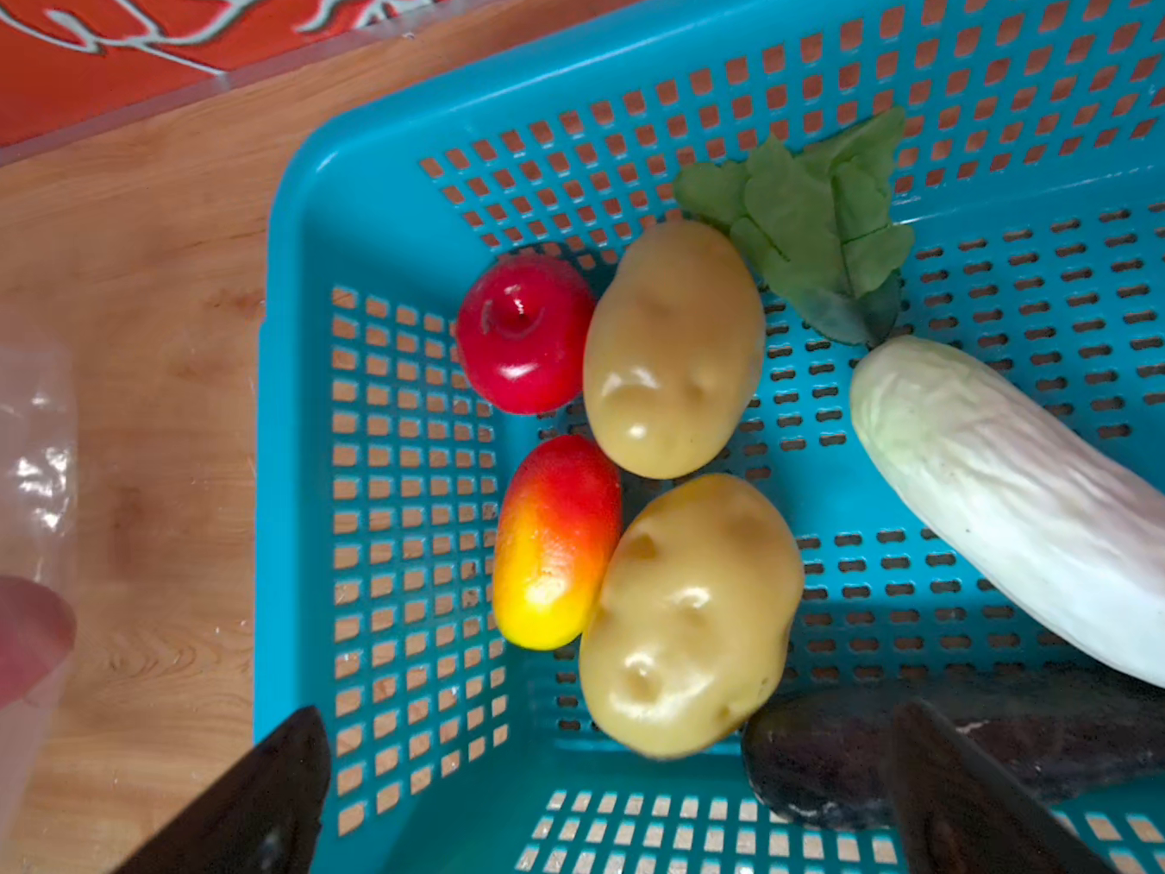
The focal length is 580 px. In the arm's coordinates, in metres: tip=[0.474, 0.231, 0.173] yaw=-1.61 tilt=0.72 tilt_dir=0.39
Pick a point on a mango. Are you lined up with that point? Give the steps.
Mango: pixel (557, 541)
Spot straight below the gripper: (711, 623)
Gap right in the picture ≈ -0.057 m
Gap up in the picture ≈ 0.024 m
Picture right, in the arm's axes = (cos(yaw), sin(yaw)) = (cos(-1.61), sin(-1.61)) = (-0.039, -0.999)
Picture up, in the arm's axes = (-sin(yaw), cos(yaw)) = (0.999, -0.039)
Move = gap right × picture right + gap up × picture up = -0.057 × (-0.039, -0.999) + 0.024 × (0.999, -0.039) = (0.026, 0.056) m
Goal = tip + move = (0.474, 0.231) + (0.026, 0.056) = (0.500, 0.287) m
Distance to move = √(0.026² + 0.056²) = 0.062 m
Lined up (within 0.02 m)? 0.062 ≥ 0.02, so no
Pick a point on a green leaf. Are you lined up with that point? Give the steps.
Green leaf: pixel (816, 215)
Spot straight below the gripper: (711, 623)
Gap right in the picture ≈ 0.040 m
Gap up in the picture ≈ 0.131 m
Picture right, in the arm's axes = (cos(yaw), sin(yaw)) = (cos(-1.61), sin(-1.61)) = (-0.039, -0.999)
Picture up, in the arm's axes = (-sin(yaw), cos(yaw)) = (0.999, -0.039)
Move = gap right × picture right + gap up × picture up = 0.040 × (-0.039, -0.999) + 0.131 × (0.999, -0.039) = (0.129, -0.045) m
Goal = tip + move = (0.474, 0.231) + (0.129, -0.045) = (0.603, 0.186) m
Distance to move = √(0.129² + (-0.045)²) = 0.137 m
Lined up (within 0.02 m)? 0.137 ≥ 0.02, so no
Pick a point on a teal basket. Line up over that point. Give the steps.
Teal basket: pixel (699, 8)
Spot straight below the gripper: (711, 623)
Gap right in the picture ≈ 0.013 m, ignoring height (the point only appears left of the landing spot because of the viewpoint)
Gap up in the picture ≈ 0.162 m
Picture right, in the arm's axes = (cos(yaw), sin(yaw)) = (cos(-1.61), sin(-1.61)) = (-0.039, -0.999)
Picture up, in the arm's axes = (-sin(yaw), cos(yaw)) = (0.999, -0.039)
Move = gap right × picture right + gap up × picture up = 0.013 × (-0.039, -0.999) + 0.162 × (0.999, -0.039) = (0.161, -0.019) m
Goal = tip + move = (0.474, 0.231) + (0.161, -0.019) = (0.635, 0.212) m
Distance to move = √(0.161² + (-0.019)²) = 0.162 m
Lined up to begin with (within 0.02 m)? 0.162 ≥ 0.02, so no
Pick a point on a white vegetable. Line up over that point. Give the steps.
White vegetable: pixel (1059, 520)
Spot straight below the gripper: (711, 623)
Gap right in the picture ≈ 0.098 m
Gap up in the picture ≈ 0.030 m
Picture right, in the arm's axes = (cos(yaw), sin(yaw)) = (cos(-1.61), sin(-1.61)) = (-0.039, -0.999)
Picture up, in the arm's axes = (-sin(yaw), cos(yaw)) = (0.999, -0.039)
Move = gap right × picture right + gap up × picture up = 0.098 × (-0.039, -0.999) + 0.030 × (0.999, -0.039) = (0.026, -0.099) m
Goal = tip + move = (0.474, 0.231) + (0.026, -0.099) = (0.500, 0.132) m
Distance to move = √(0.026² + (-0.099)²) = 0.102 m
Lined up to begin with (within 0.02 m)? 0.102 ≥ 0.02, so no
